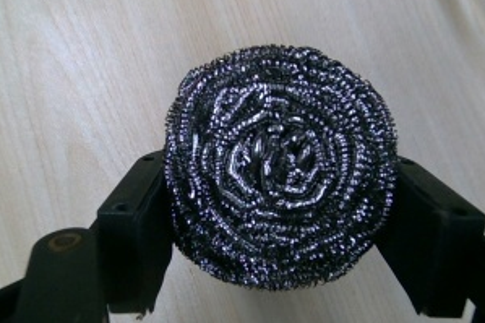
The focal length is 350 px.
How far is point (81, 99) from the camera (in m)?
0.13
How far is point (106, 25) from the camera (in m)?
0.13
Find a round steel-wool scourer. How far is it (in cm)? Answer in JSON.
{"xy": [279, 155], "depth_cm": 6.7}
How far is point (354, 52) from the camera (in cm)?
13.2
